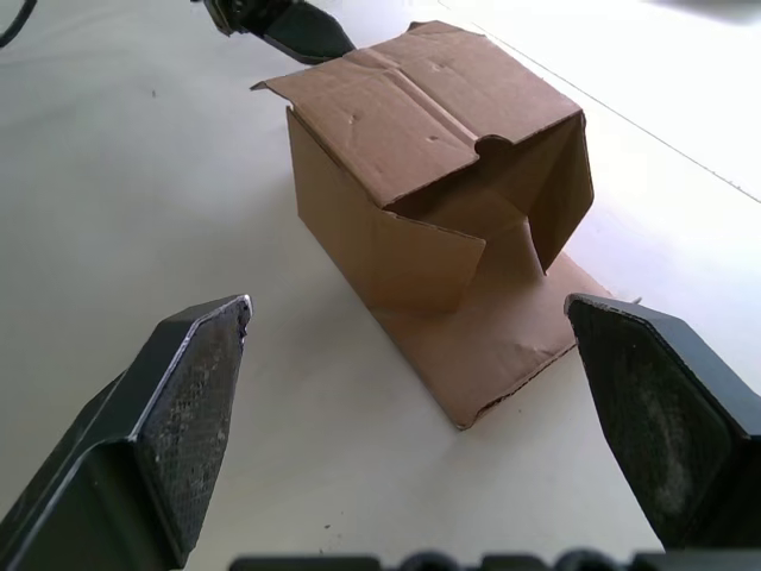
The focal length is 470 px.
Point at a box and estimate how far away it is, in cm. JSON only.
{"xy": [442, 165], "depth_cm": 16.5}
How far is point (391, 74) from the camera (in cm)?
20.0
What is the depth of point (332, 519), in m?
0.155
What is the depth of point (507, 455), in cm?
17.0
